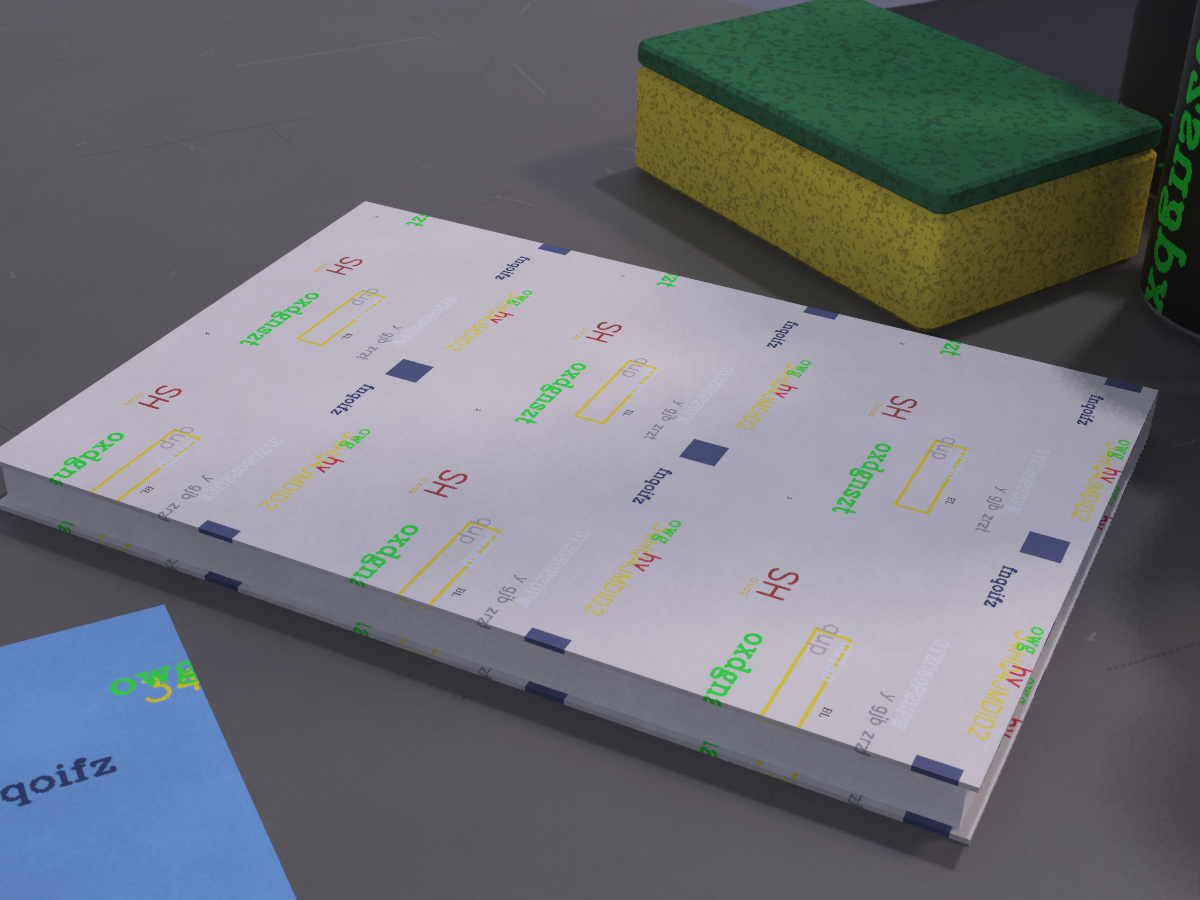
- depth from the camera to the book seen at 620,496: 12.2 inches
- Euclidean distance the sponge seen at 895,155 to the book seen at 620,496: 4.7 inches
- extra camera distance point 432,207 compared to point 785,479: 4.8 inches
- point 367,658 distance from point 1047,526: 4.7 inches
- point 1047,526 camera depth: 12.0 inches
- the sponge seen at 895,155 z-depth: 15.0 inches
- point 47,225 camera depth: 16.7 inches
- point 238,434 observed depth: 12.8 inches
